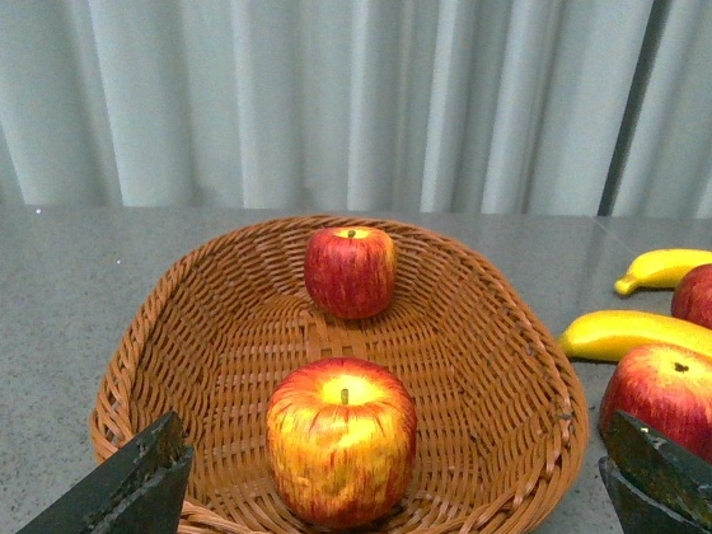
How far is the red apple at column 350, row 261 from me, looking through this camera? I need it in centimetres. Digits only.
35.8

How far is the apple basket at column 229, row 321 from me, looking through this camera? I need it in centimetres. Digits only.
39.1

Is the red apple at column 350, row 261 on the gripper's line, within 3.8 cm?
No

